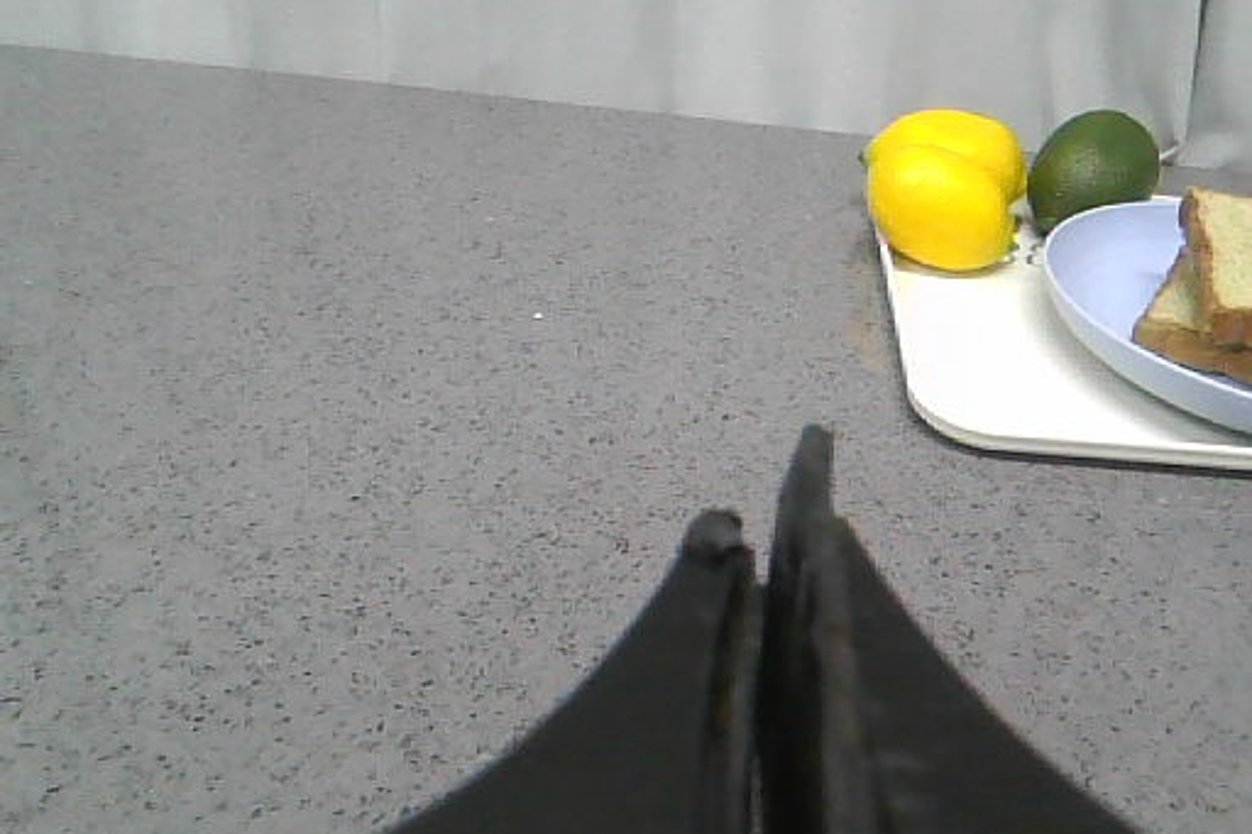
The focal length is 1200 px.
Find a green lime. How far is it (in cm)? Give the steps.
Location: (1094, 160)
Endpoints: (1028, 183), (1156, 142)
Apparent size = √((1156 − 1028)² + (183 − 142)²) = 134 px
Actual size ≈ 7.2 cm
Depth = focal length × actual size ÷ apparent size = 1200 × 7.2 ÷ 134 = 64.5 cm
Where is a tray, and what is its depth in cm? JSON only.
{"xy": [1003, 380], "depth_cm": 53.6}
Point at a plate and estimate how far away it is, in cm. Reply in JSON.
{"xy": [1111, 253], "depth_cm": 63.5}
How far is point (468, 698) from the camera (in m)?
0.352
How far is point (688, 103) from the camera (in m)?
0.794
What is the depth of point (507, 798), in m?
0.066
